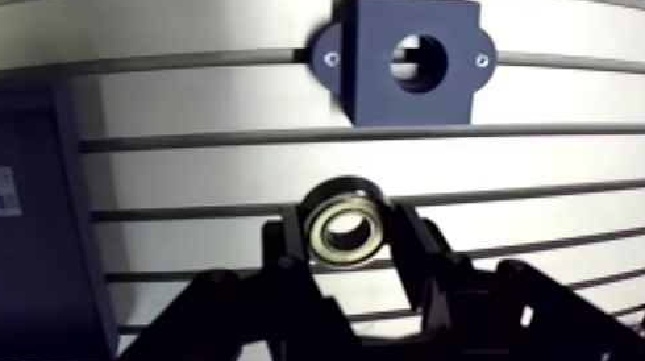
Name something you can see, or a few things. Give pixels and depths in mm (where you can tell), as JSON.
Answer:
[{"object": "metal ring bearing", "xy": [319, 225]}, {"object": "blue housing", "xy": [375, 87], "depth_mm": 279}]

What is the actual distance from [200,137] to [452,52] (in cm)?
16.1

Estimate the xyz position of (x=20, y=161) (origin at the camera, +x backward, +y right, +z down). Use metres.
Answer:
(-0.277, -0.189, -0.012)

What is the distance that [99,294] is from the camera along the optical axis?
309 millimetres

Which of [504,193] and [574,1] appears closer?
[574,1]

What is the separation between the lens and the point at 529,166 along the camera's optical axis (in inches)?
13.84

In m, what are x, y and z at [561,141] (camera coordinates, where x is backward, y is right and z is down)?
(-0.348, 0.180, -0.028)

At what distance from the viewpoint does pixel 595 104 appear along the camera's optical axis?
0.340 m

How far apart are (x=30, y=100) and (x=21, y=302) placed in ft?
0.559

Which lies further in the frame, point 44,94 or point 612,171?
point 612,171

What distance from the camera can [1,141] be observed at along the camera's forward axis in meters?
0.269

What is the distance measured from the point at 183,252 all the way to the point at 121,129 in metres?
0.095

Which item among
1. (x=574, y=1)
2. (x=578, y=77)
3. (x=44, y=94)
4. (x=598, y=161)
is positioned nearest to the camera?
(x=44, y=94)

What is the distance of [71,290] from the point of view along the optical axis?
0.324m

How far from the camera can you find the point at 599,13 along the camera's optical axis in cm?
31.0

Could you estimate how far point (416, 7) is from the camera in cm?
26.4

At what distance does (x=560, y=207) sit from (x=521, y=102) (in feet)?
0.336

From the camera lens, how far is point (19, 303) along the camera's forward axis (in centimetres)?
32.1
